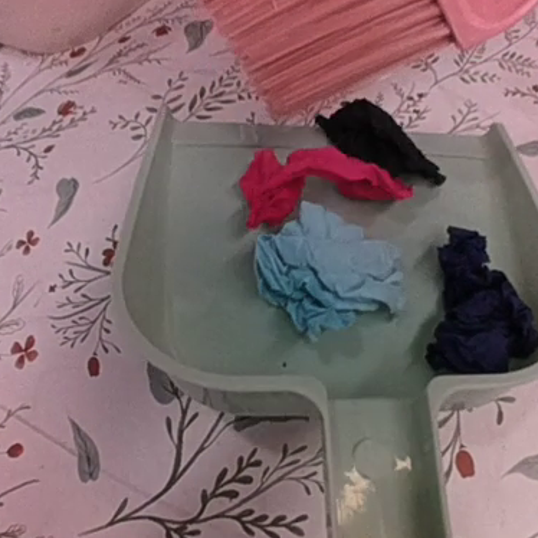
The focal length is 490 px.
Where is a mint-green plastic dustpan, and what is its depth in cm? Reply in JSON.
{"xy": [196, 312], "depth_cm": 15.2}
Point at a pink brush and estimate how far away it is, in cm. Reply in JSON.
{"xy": [311, 39], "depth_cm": 12.2}
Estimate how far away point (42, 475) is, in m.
0.16
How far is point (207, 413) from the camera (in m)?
0.17
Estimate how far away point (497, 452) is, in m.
0.17
